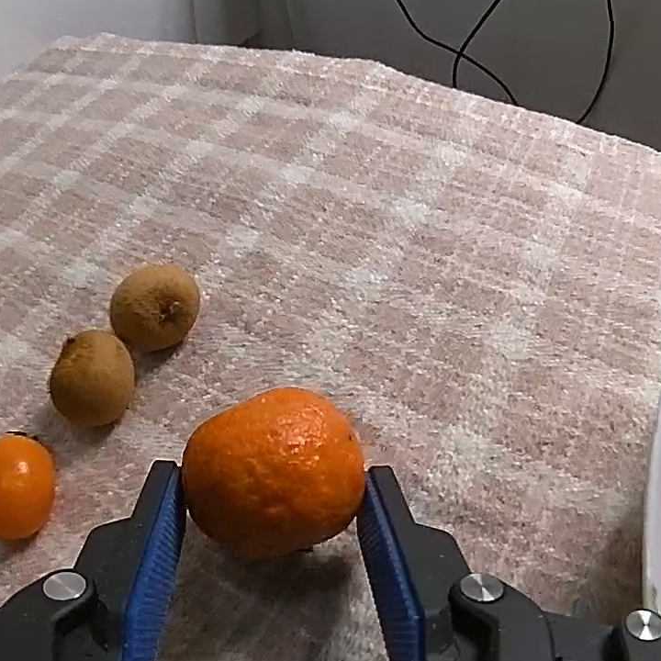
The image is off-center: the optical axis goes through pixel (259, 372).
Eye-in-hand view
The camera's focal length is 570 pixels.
In cm, what is the displacement from the camera's optical center to the bumpy mandarin? Use the axes x right, y down, z forward. (0.2, 2.6, 10.4)
